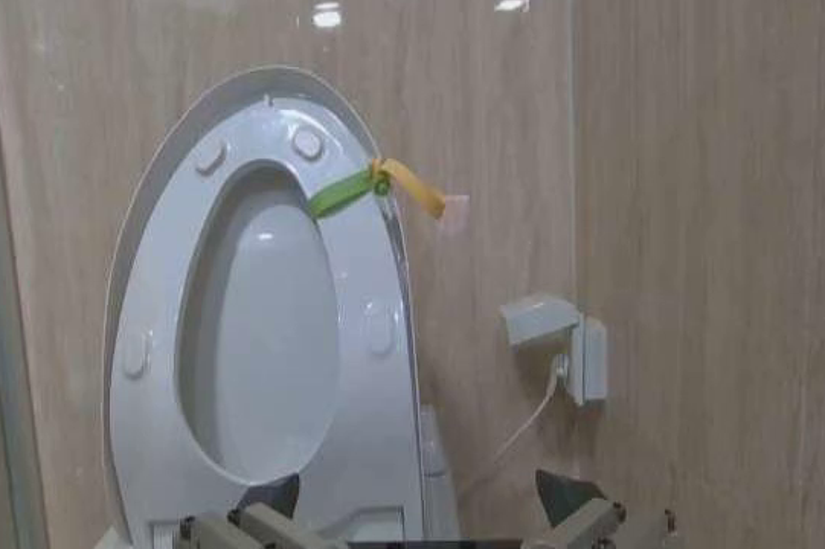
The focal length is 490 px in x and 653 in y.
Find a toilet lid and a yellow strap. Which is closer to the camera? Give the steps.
Toilet lid: at (260, 337), depth ≈ 64.8 cm
Yellow strap: at (385, 168), depth ≈ 57.9 cm
Comparison: 57.9 < 64.8
Closer to the camera: yellow strap
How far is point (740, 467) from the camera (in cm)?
45.8
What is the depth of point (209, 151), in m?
0.63
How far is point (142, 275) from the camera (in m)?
0.61
